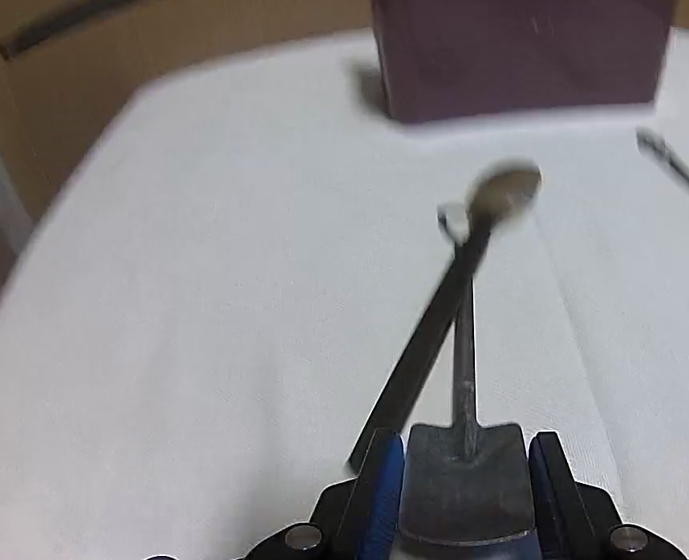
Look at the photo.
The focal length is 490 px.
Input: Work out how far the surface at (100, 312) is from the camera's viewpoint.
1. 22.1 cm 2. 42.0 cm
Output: 1
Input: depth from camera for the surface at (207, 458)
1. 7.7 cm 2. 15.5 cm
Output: 2
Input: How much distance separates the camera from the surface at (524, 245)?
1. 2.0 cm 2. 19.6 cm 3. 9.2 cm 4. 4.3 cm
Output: 2
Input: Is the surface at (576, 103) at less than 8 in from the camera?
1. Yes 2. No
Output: 2
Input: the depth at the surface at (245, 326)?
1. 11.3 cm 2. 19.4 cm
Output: 2
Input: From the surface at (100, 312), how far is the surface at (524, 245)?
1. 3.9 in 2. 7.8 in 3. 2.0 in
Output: 2
